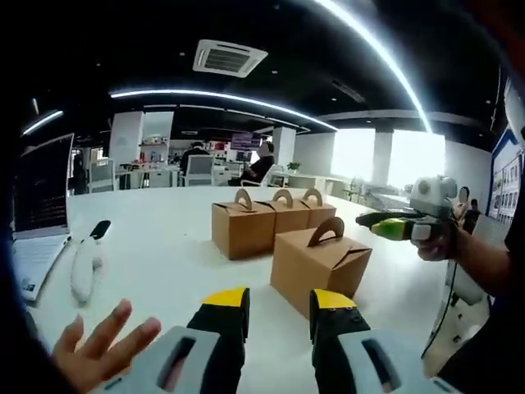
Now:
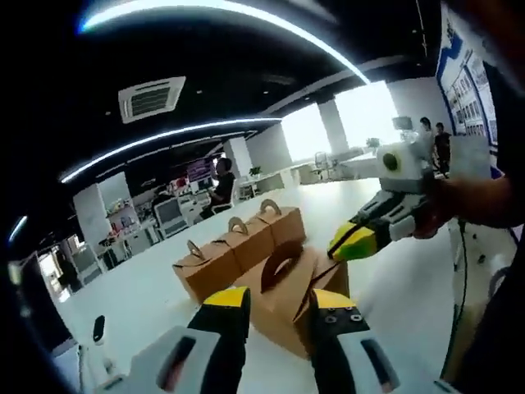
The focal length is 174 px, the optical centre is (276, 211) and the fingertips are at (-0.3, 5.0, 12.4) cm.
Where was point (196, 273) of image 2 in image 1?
[240, 217]
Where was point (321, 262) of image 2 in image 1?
[356, 244]
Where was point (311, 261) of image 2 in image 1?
[348, 243]
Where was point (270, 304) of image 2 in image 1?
[313, 255]
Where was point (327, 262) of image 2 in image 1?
[362, 245]
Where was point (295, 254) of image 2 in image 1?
[338, 233]
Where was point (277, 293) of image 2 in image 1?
[319, 252]
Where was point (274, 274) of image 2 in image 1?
[319, 239]
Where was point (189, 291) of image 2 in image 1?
[218, 233]
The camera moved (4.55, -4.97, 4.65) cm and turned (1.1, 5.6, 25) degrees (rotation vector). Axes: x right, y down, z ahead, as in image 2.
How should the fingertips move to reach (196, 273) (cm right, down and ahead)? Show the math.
Match in image 1: (240, 217)
Lens distortion: too large to triangulate
Depth ≈ 23.2 cm
Right of the camera ≈ -12.1 cm
Down from the camera ≈ 9.4 cm
From the fingertips = (right, down, depth) - fingertips = (-12.1, 9.4, 23.2) - (-0.3, 5.0, 12.4) = (-11.8, 4.4, 10.8) cm
Between the fingers? no
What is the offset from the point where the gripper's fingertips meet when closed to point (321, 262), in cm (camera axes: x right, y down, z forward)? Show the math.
Match in image 1: (356, 244)
Lens distortion: too large to triangulate
Depth ≈ 16.8 cm
Right of the camera ≈ 4.6 cm
Down from the camera ≈ 5.2 cm
From the fingertips = (right, down, depth) - fingertips = (4.6, 5.2, 16.8) - (-0.3, 5.0, 12.4) = (4.9, 0.2, 4.4) cm
Between the fingers? no
